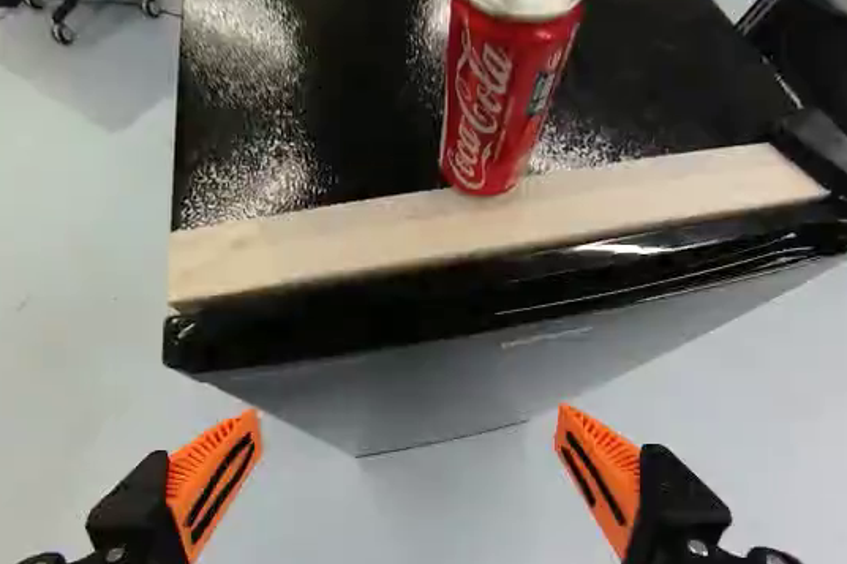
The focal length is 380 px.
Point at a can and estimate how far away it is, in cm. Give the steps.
Pixel: (512, 82)
Opposite edges: (446, 48), (558, 81)
Span in the image = √((558 − 446)² + (81 − 48)²) = 117 px
Actual span ≈ 5.5 cm
Distance from the camera = focal length × actual span / span in the image = 380 × 5.5 / 117 = 17.9 cm
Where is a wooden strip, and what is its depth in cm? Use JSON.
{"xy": [313, 247], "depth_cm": 22.3}
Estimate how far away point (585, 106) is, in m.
0.274
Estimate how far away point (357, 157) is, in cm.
25.1
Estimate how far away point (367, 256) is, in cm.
22.1
